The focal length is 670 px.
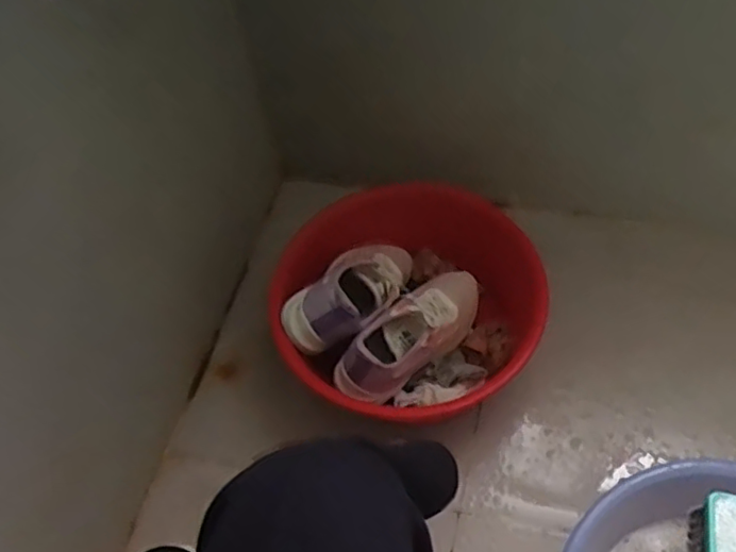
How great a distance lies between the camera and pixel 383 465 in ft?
1.341

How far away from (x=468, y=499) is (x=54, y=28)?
64.1 cm

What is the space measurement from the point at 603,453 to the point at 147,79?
715 mm

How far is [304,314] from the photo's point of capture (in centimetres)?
82.3

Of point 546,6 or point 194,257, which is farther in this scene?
point 194,257

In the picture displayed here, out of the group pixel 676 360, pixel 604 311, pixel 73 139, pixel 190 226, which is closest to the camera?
pixel 73 139

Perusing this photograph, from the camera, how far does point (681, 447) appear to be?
0.820 metres

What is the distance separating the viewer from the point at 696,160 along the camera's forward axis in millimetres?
999

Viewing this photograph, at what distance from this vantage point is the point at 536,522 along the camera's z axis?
0.782 metres

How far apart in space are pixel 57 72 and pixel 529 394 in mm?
640

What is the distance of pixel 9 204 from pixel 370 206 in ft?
1.369

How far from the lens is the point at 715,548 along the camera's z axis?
1.075ft

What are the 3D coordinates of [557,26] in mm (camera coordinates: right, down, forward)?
(260, -335, 922)

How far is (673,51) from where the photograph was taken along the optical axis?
0.928 meters

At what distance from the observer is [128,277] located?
1126 millimetres

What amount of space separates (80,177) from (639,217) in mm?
804

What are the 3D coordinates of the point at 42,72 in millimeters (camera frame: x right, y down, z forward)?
(-291, -180, 677)

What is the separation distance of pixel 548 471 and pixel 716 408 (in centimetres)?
26.3

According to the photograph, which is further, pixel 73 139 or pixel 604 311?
pixel 604 311

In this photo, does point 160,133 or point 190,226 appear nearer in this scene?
point 160,133

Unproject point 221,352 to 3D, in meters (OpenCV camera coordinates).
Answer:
(-0.197, 0.108, 0.947)

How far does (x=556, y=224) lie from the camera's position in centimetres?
108.6

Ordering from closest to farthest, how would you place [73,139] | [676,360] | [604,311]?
[73,139]
[676,360]
[604,311]
